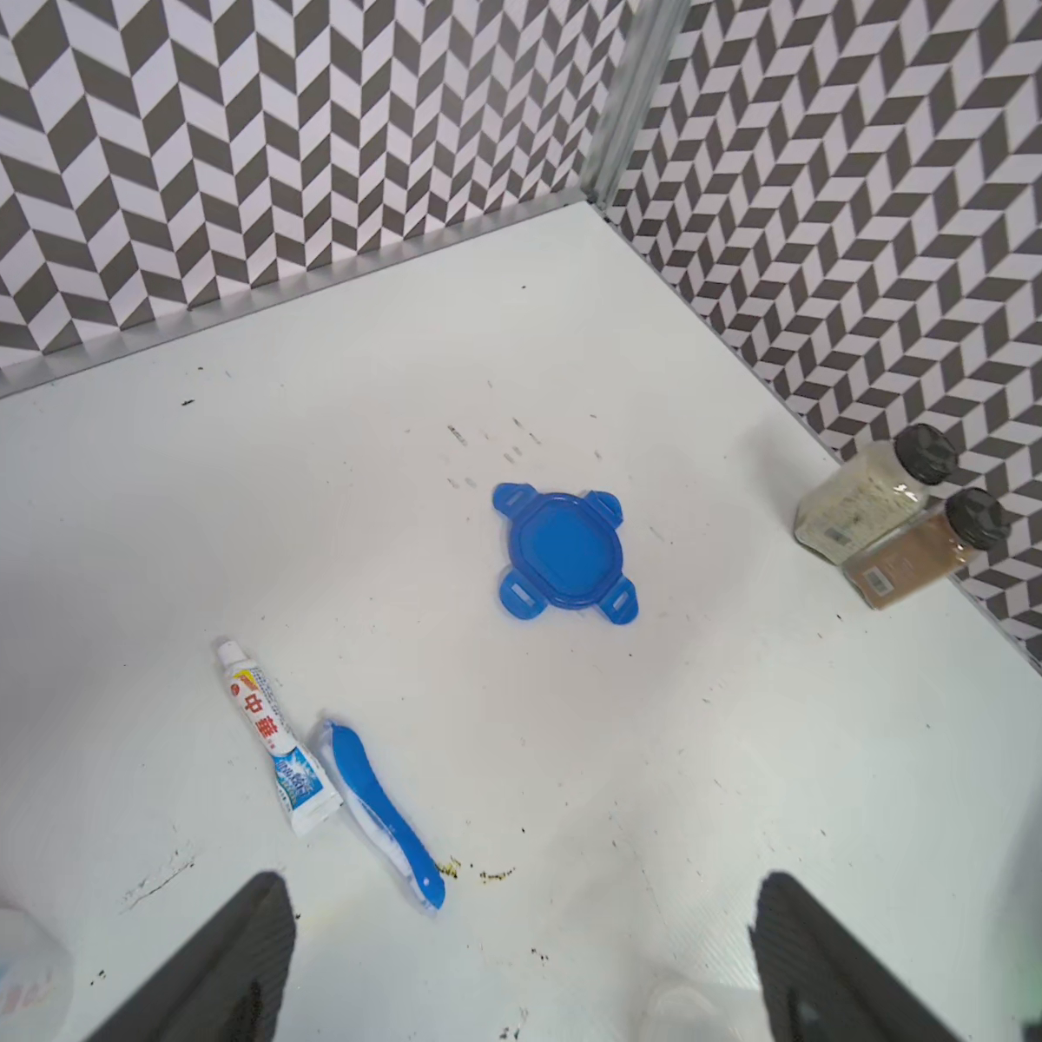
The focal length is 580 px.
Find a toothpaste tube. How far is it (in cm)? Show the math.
Location: (309, 797)
Opposite edges: (231, 641), (321, 821)
Size in the image = √((321 − 231)² + (821 − 641)²) = 201 px
Physical size ≈ 10.6 cm
Depth = focal length × physical size ÷ size in the image = 580 × 10.6 ÷ 201 = 30.6 cm
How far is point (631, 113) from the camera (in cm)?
58.1
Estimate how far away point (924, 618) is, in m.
0.493
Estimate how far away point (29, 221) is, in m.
0.333
